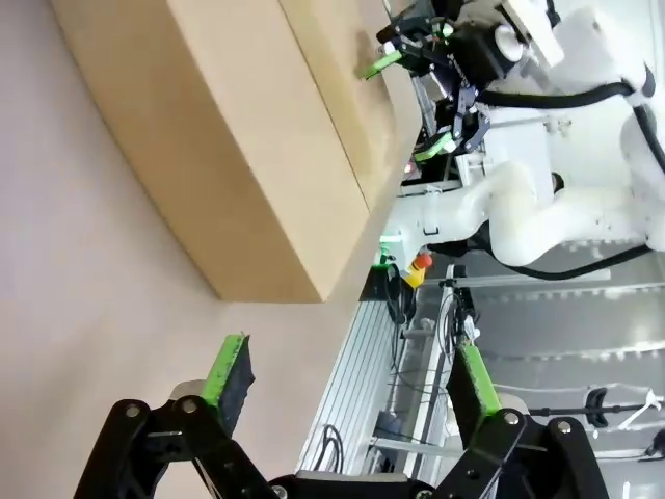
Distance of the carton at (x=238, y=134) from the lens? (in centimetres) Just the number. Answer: 18.6
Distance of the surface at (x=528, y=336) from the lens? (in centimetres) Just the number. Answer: 254.1
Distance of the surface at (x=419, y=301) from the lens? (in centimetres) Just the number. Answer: 112.1
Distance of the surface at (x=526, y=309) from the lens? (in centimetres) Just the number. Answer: 269.9
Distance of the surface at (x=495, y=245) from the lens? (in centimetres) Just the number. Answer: 69.8
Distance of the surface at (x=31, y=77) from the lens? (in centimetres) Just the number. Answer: 16.1
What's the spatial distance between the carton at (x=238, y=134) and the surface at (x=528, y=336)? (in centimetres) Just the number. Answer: 288.7
